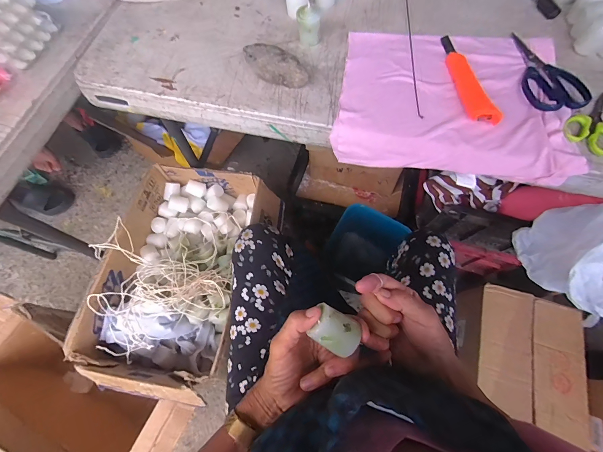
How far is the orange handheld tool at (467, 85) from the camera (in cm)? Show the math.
Opposite edges: (440, 38), (496, 124)
True span across the line of sight ≈ 15.1 cm
Apparent span = sqrt((496 - 440)^2 + (124 - 38)^2) = 103 px
Focal length ≈ 290 px
Distance from the camera = focal length * true span / apparent span = 290 * 15.1 / 103 = 42.5 cm
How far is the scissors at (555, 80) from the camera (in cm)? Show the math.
Opposite edges: (513, 41), (591, 96)
True span across the line of sight ≈ 14.2 cm
Apparent span = sqrt((591 - 513)^2 + (96 - 41)^2) = 95 px
Distance from the camera = focal length * true span / apparent span = 290 * 14.2 / 95 = 43.3 cm
